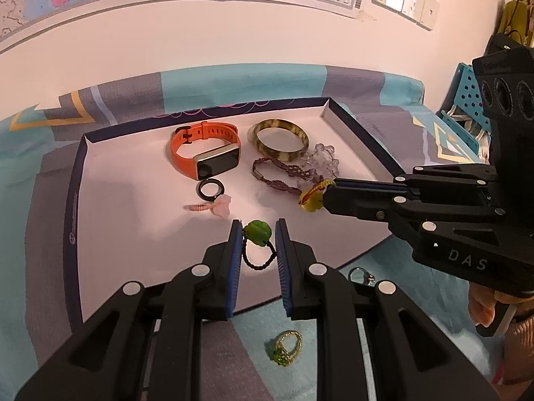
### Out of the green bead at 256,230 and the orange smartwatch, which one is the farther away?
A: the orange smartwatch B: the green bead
A

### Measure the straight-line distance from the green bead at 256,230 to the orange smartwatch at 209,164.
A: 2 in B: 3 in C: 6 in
B

